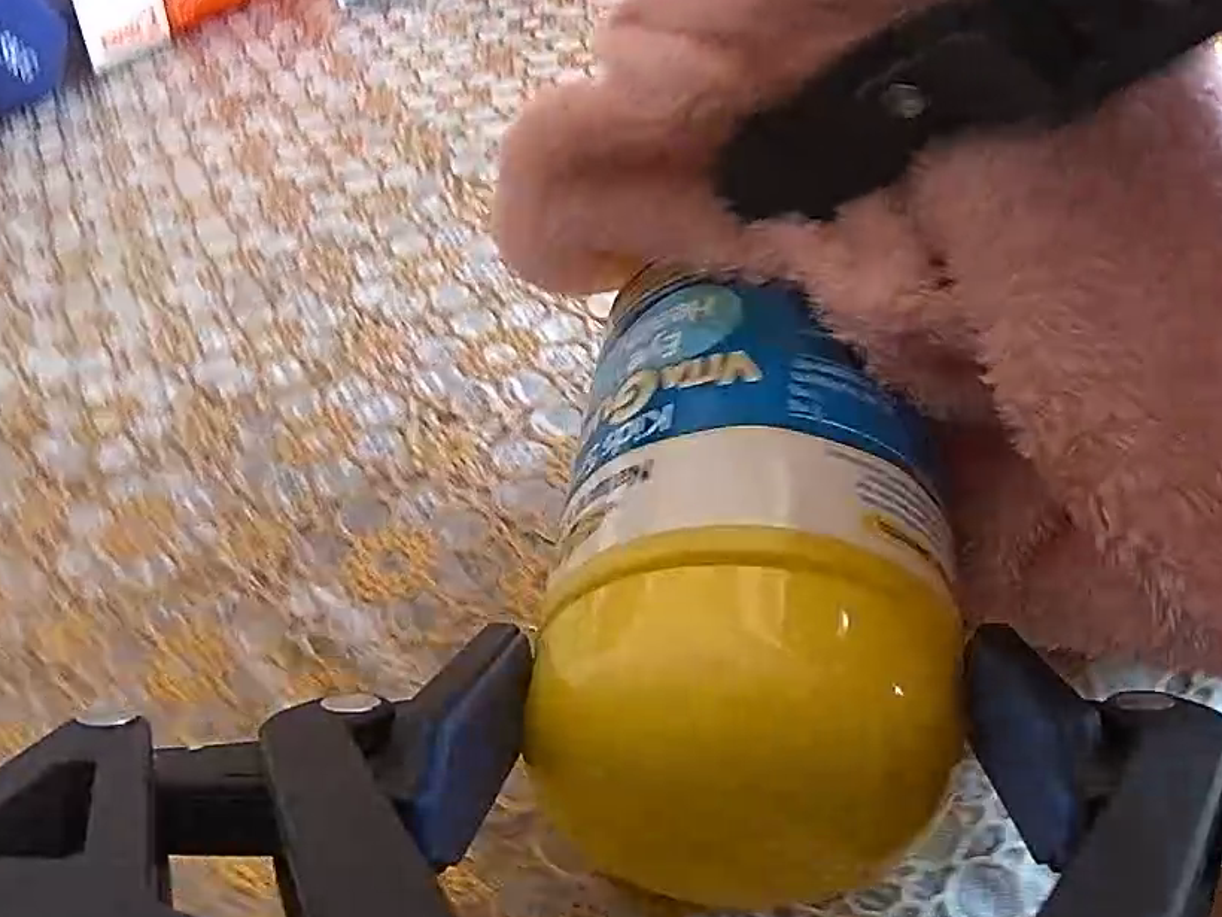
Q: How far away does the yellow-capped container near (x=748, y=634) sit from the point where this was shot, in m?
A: 0.122 m
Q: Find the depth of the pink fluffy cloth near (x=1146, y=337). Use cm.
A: 13.7 cm
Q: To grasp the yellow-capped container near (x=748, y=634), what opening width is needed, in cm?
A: 5.1 cm
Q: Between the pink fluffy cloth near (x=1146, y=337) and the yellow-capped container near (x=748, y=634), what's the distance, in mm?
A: 63 mm
